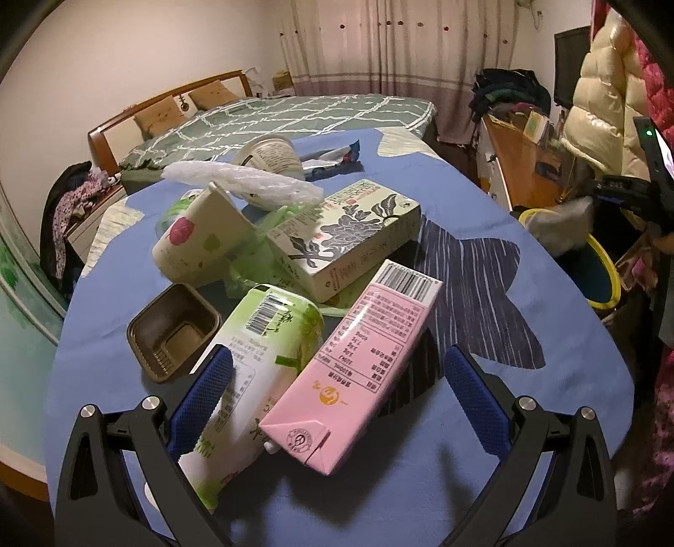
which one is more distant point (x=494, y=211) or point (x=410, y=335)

point (x=494, y=211)

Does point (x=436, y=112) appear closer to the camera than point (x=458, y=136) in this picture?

yes

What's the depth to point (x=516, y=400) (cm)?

6.1

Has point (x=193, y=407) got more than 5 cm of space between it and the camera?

yes

